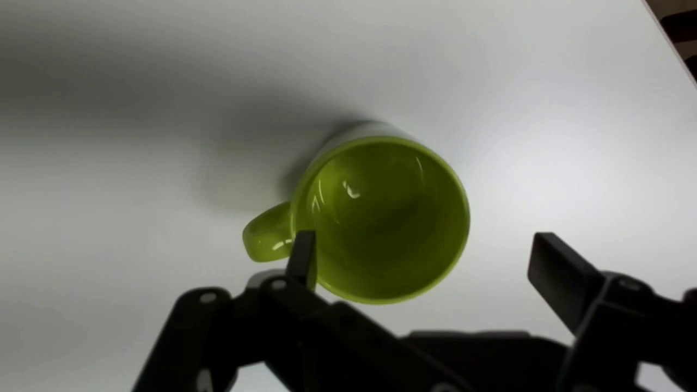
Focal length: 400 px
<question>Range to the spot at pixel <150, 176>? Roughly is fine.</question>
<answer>Maybe 28 cm.</answer>
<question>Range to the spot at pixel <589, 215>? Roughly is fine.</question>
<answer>Maybe 29 cm.</answer>
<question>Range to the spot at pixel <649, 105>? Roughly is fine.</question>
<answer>Maybe 26 cm.</answer>
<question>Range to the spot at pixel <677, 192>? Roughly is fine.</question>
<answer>Maybe 28 cm.</answer>
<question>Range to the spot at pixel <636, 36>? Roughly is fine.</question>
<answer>Maybe 25 cm.</answer>
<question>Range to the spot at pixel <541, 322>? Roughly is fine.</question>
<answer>Maybe 31 cm.</answer>
